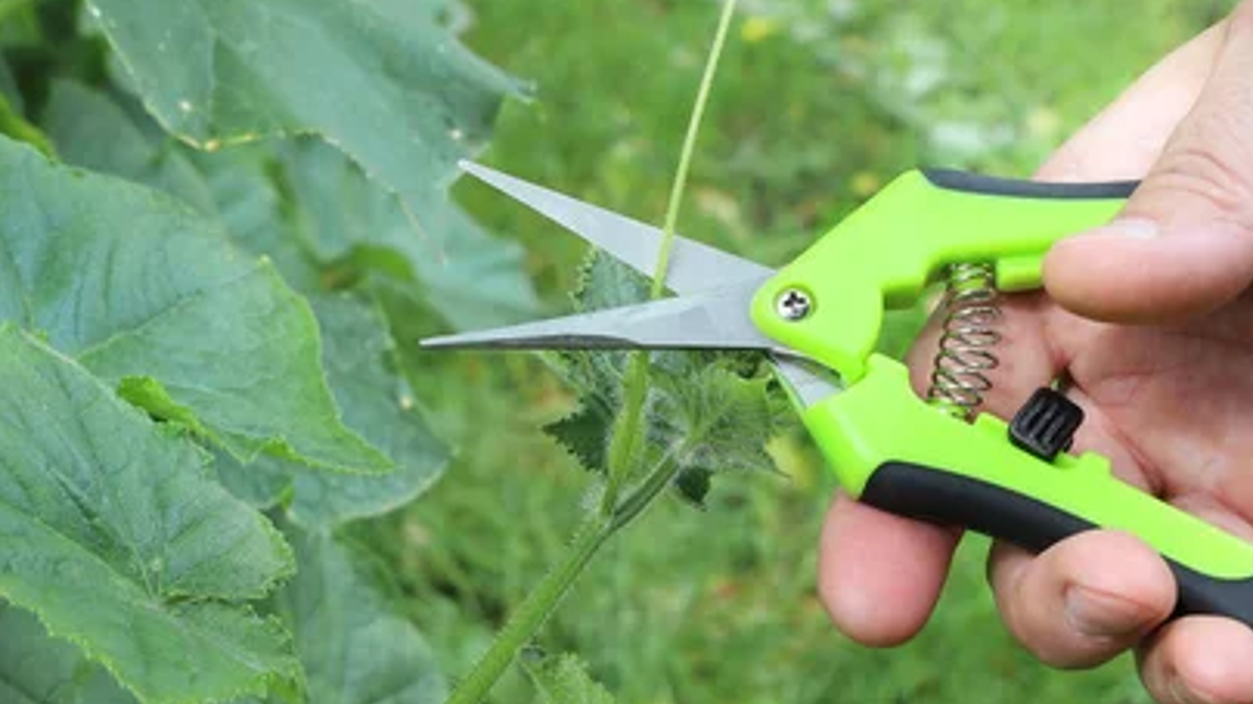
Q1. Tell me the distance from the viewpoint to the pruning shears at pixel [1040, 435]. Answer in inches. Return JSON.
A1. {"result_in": 19.3}

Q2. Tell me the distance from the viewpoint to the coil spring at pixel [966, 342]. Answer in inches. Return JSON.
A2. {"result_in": 20.3}

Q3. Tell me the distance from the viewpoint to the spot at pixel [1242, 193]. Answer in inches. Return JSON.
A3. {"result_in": 19.5}

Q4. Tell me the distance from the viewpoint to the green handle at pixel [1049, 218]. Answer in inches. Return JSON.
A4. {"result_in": 20.1}

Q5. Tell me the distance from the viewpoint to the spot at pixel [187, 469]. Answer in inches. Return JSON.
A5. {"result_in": 16.6}

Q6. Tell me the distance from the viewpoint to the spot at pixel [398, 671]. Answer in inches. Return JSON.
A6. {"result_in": 22.6}

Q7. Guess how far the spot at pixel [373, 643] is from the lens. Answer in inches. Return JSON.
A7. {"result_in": 22.6}

